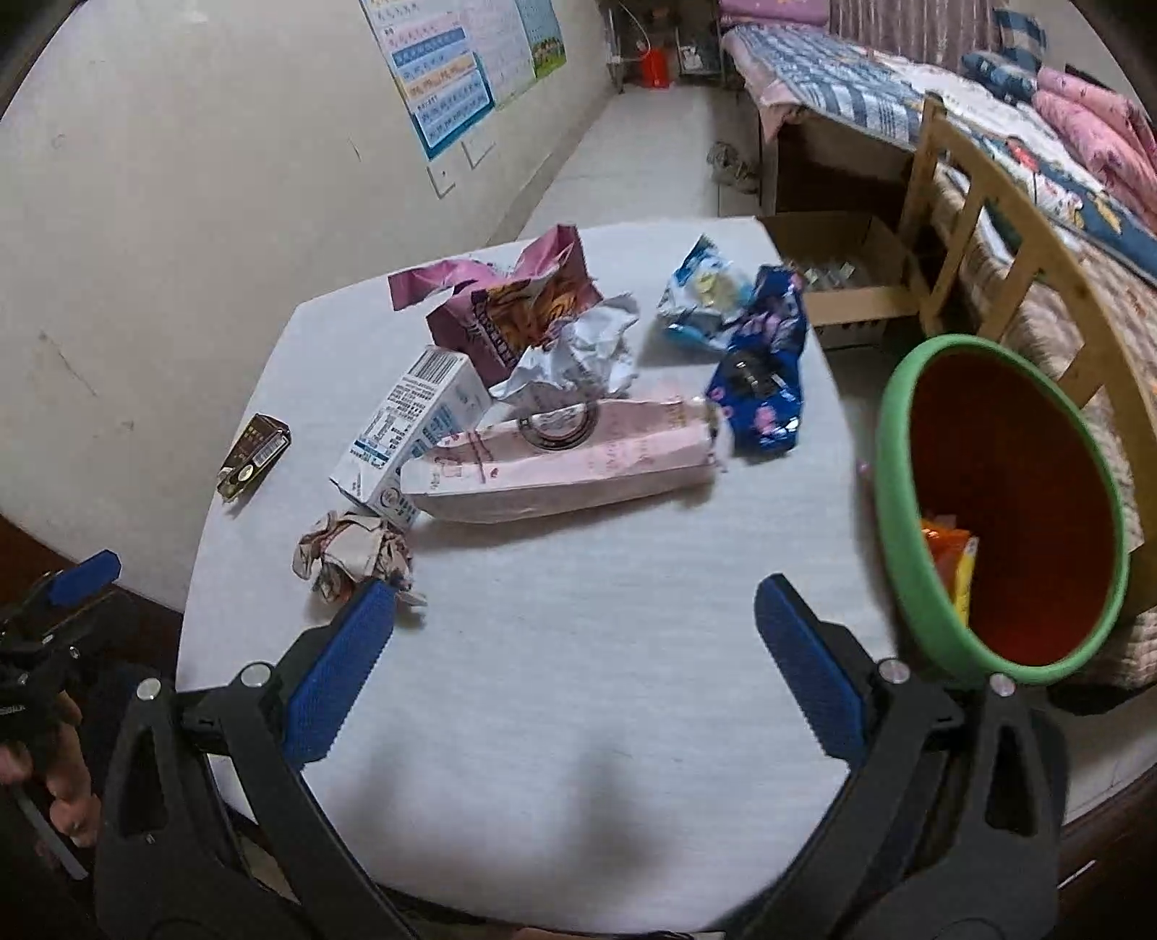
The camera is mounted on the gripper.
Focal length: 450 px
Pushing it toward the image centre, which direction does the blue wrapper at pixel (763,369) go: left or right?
left
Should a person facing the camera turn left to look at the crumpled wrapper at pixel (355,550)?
no
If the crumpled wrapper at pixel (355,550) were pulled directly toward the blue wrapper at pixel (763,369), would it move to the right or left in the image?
right
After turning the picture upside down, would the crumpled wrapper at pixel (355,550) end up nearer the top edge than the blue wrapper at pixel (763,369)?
yes
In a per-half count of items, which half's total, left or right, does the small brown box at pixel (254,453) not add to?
right
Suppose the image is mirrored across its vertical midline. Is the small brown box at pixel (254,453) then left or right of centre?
right
